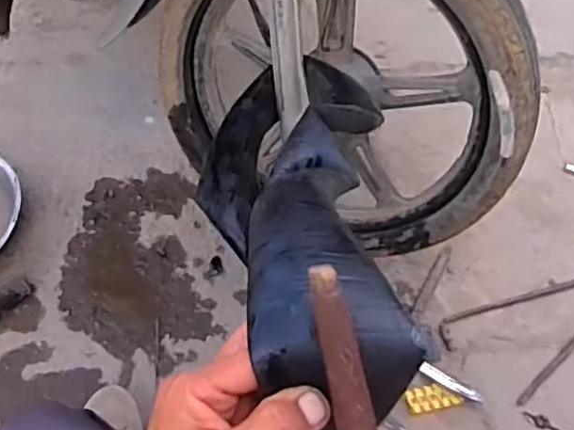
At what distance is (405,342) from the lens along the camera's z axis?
324mm

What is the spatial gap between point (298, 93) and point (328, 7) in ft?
0.411

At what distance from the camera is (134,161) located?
117.1 centimetres

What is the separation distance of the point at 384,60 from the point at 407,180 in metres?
0.299

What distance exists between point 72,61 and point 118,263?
51.7 centimetres

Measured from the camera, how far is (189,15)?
954 millimetres

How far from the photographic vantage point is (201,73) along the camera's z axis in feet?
3.402

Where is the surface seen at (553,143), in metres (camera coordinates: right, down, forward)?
(0.494, -0.133, 1.337)

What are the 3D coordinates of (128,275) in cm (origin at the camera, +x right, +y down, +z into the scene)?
(-26.7, 10.1, 103.2)

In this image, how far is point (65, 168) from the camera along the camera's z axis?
44.25 inches

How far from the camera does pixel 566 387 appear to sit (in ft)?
3.406

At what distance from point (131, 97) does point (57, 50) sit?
23.3cm

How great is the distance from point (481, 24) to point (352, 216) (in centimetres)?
37.0

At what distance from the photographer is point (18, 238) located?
1.035 metres

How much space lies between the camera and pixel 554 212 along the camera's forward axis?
124.5cm

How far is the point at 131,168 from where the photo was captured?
116.4 cm

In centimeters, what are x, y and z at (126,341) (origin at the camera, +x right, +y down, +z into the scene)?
(-25.4, 19.9, 96.6)
